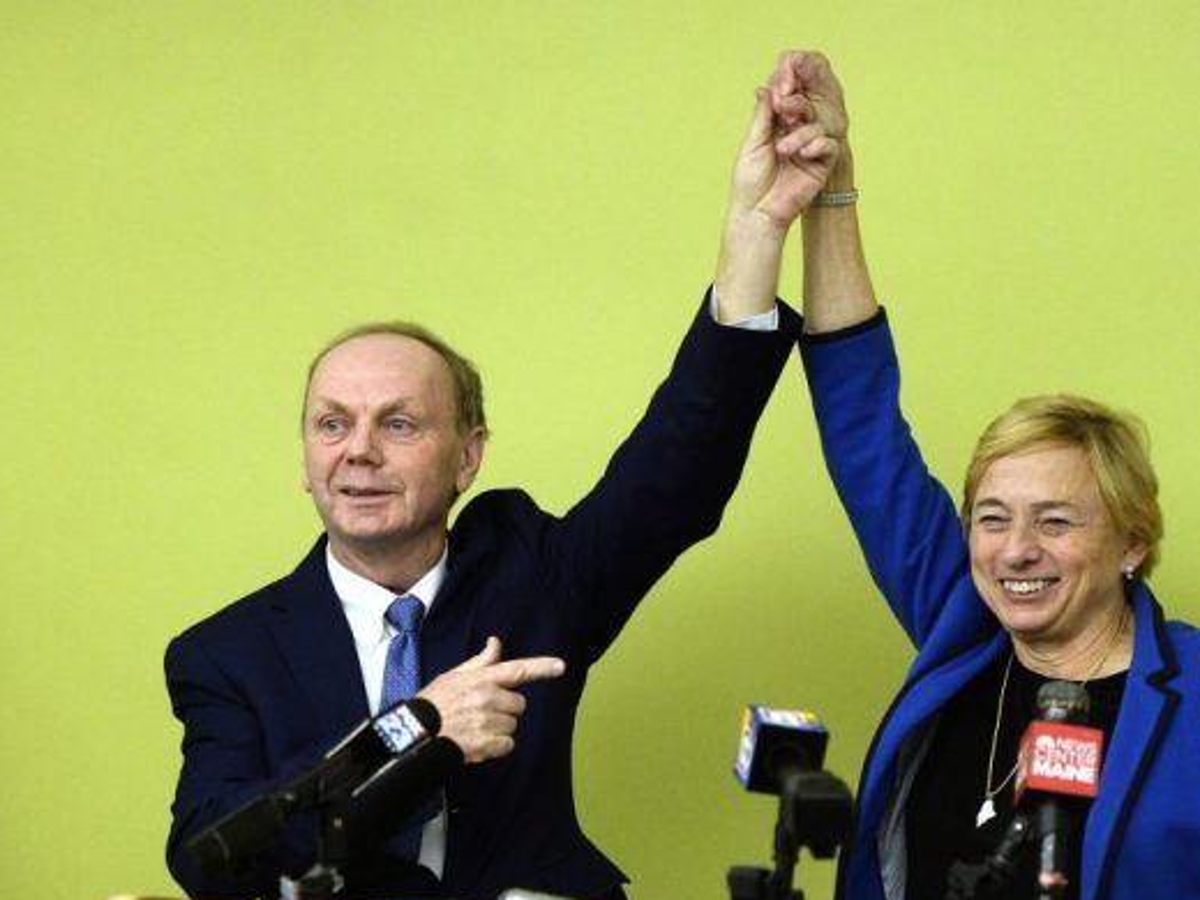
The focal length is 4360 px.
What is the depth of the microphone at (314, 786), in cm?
347.6
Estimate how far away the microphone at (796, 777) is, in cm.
339.5
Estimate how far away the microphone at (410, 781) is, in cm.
350.9
